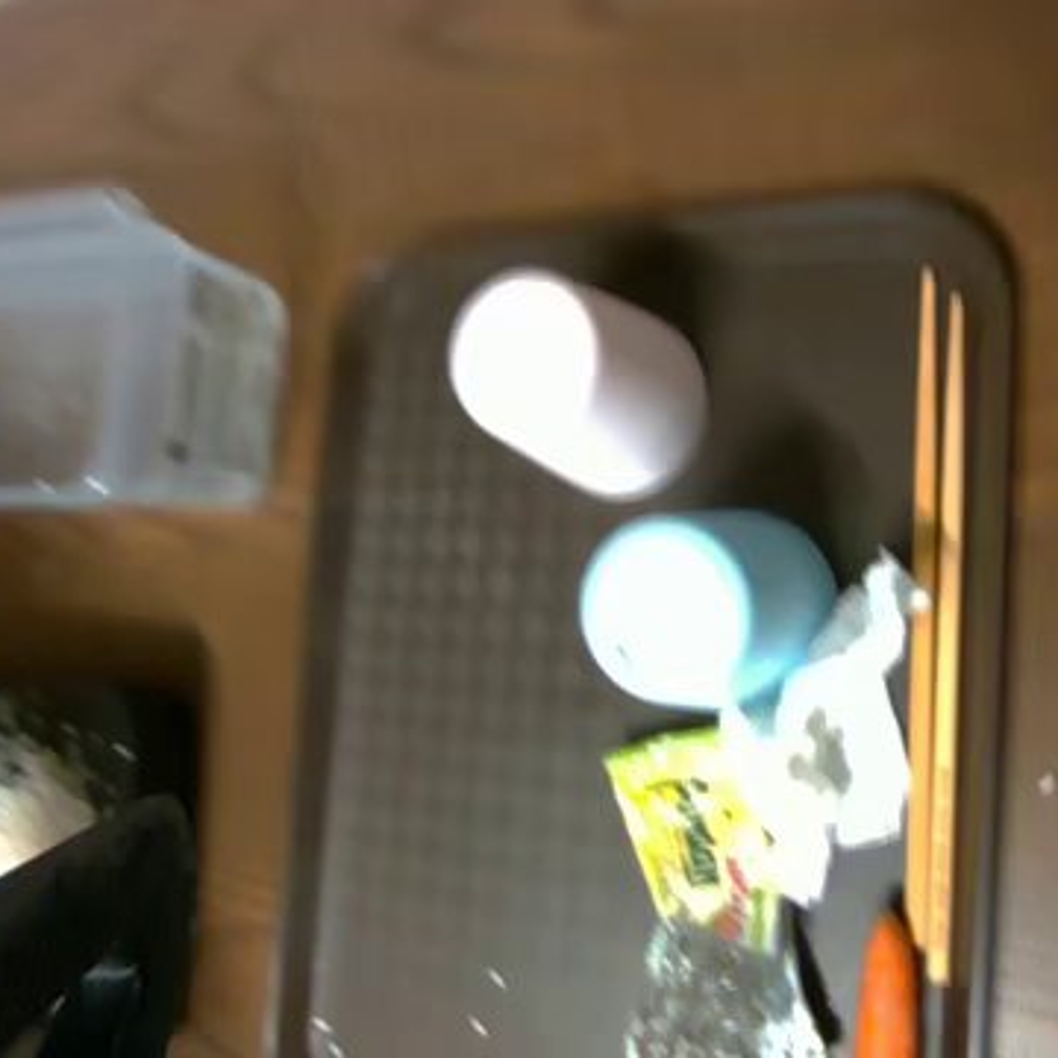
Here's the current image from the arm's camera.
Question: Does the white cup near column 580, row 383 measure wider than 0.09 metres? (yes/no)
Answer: no

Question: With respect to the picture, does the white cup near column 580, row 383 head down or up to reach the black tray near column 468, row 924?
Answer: down

